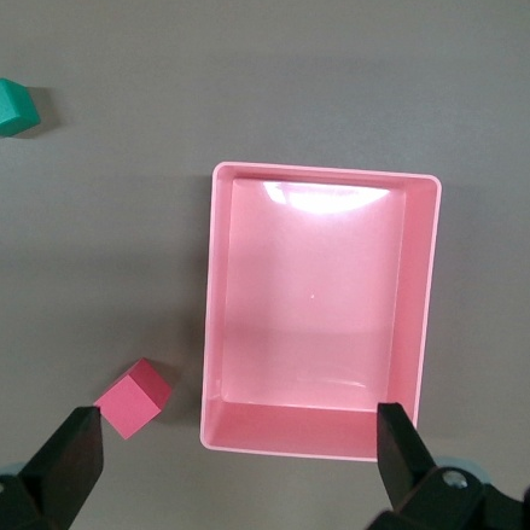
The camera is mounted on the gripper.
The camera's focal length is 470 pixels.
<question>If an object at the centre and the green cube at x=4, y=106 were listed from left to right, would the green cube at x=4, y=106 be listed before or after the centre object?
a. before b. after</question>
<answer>a</answer>
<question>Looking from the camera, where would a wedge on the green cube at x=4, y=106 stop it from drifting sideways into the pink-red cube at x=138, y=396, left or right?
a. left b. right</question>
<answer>b</answer>
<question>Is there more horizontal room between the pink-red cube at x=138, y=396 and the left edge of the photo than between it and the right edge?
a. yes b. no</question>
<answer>b</answer>
